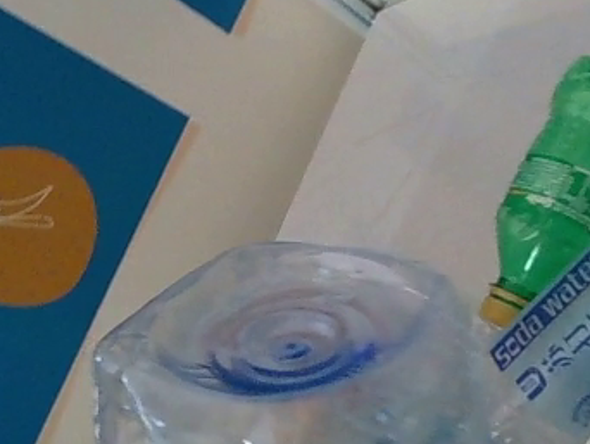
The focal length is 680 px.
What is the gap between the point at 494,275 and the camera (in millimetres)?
442

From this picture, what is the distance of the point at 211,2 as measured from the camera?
0.792 metres

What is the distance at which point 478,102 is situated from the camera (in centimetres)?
55.3

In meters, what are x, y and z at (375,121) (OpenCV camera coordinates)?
(0.082, -0.100, 0.690)

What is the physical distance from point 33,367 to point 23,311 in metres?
0.058

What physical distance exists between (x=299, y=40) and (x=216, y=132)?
0.520 ft

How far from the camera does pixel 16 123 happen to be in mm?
700

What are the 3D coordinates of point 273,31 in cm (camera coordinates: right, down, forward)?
(-2.4, -22.4, 82.8)

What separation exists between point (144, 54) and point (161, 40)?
0.025 meters

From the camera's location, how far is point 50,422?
713mm

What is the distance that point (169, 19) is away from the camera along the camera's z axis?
77.2 cm

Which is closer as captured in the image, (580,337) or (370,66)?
(580,337)

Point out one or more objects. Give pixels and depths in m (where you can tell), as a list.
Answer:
- blue-labelled clear bottle (582,336)
- green bottle (573,171): 0.354 m

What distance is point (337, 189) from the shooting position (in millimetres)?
691

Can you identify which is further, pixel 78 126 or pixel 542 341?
pixel 78 126

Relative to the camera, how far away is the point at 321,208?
2.303 ft

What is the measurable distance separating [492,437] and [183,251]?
1.671ft

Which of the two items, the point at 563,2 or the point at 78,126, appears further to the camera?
the point at 78,126
